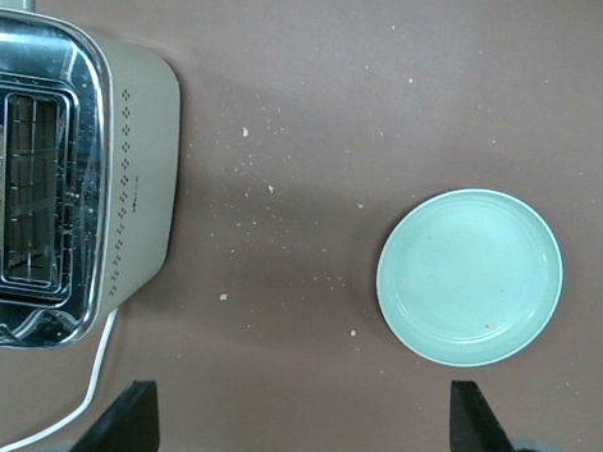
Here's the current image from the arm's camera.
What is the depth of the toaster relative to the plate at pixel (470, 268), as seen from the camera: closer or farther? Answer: Closer
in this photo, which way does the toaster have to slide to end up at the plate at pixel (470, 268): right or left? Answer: Right
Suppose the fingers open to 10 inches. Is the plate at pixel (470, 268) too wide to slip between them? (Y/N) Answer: N
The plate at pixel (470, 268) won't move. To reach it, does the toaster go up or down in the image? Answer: Down
